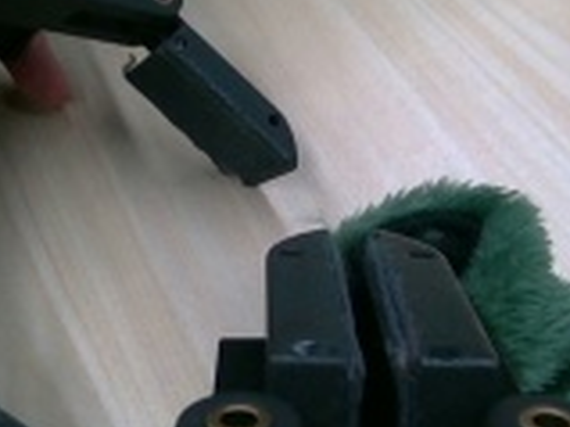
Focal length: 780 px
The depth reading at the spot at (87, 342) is 17.7 centimetres.
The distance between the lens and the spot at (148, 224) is 19.3 centimetres.
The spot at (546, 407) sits 7.1 centimetres from the camera.
